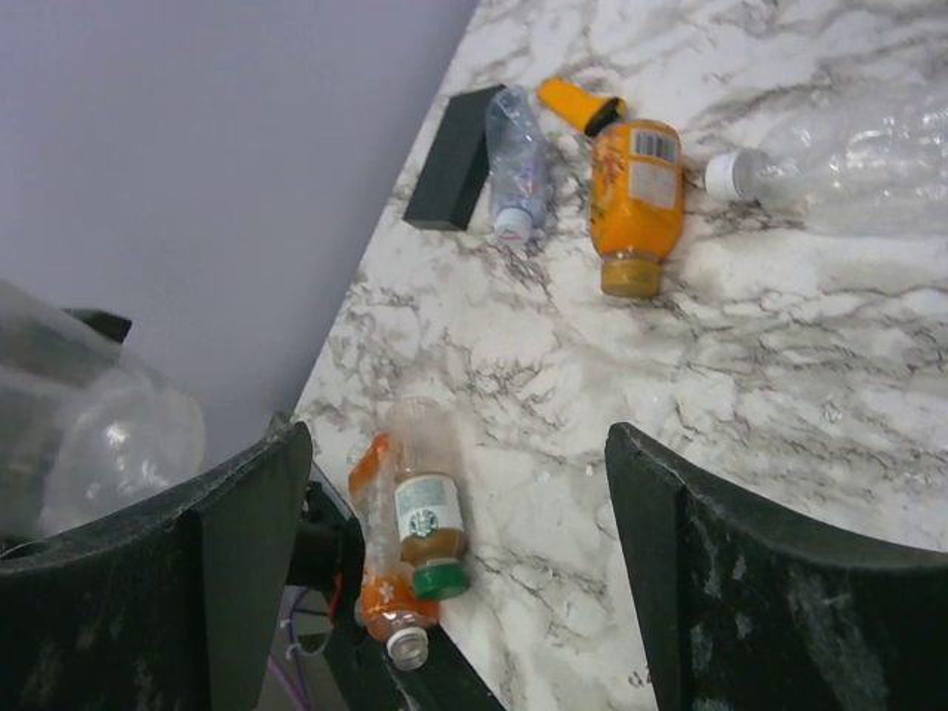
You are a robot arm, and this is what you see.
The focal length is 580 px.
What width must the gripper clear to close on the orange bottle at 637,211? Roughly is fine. Maybe 64 mm.
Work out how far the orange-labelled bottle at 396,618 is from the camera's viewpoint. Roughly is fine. It's roughly 450 mm from the lens.
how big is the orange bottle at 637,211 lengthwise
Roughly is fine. My estimate is 120 mm.
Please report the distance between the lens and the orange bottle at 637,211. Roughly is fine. Close to 389 mm.
